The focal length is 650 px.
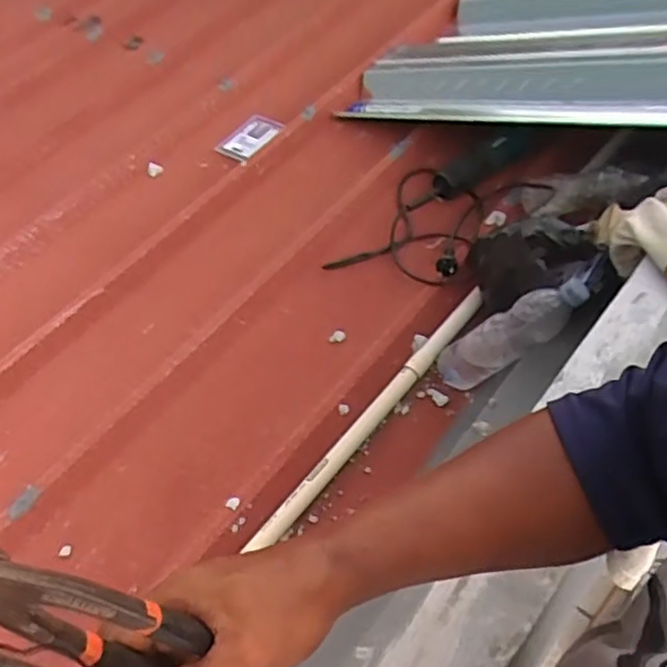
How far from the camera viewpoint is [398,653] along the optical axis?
474 millimetres

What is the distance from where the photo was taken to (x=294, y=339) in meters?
1.059

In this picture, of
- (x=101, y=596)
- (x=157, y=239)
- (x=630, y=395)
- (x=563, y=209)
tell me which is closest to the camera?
(x=101, y=596)

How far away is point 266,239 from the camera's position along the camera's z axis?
1256 millimetres

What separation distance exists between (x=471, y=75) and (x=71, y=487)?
0.957 m

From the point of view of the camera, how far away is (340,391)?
3.147 ft

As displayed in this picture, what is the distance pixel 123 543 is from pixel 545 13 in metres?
1.157

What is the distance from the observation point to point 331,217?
1.203 metres

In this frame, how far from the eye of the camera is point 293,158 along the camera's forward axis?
136.9 cm

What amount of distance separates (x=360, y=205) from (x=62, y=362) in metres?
0.587

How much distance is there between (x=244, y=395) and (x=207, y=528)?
22.5 centimetres

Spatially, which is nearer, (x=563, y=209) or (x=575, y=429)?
(x=575, y=429)

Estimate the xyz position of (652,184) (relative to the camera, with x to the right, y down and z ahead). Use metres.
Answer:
(0.492, -0.229, 1.005)

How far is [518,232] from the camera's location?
2.889 feet

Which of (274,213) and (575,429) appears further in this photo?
(274,213)

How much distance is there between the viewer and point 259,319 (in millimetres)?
1077

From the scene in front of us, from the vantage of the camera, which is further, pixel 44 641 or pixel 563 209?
pixel 563 209

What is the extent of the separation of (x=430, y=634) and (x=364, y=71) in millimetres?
1241

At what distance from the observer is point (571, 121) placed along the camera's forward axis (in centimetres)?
102.3

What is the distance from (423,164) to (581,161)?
0.283 metres

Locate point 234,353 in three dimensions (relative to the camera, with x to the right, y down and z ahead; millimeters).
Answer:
(-160, 32, 1054)

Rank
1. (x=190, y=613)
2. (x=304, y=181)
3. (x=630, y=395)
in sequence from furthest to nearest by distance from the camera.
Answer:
(x=304, y=181) > (x=630, y=395) > (x=190, y=613)

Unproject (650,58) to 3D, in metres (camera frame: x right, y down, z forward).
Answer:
(0.451, -0.392, 0.927)
